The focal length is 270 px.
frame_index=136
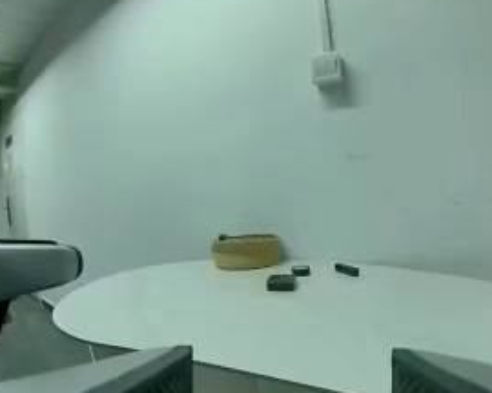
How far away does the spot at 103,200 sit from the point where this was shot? 153.5 cm
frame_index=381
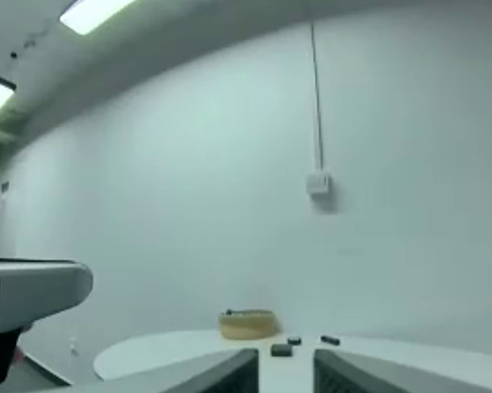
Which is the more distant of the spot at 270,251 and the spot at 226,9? the spot at 226,9
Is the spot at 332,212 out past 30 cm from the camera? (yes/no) yes
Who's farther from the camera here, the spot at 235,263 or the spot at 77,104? the spot at 77,104
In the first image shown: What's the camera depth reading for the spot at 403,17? 65.2 cm
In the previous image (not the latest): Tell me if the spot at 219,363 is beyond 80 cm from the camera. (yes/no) no
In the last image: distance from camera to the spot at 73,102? 204.1 cm
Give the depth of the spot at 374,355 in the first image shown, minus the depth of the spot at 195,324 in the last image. -57.8 cm
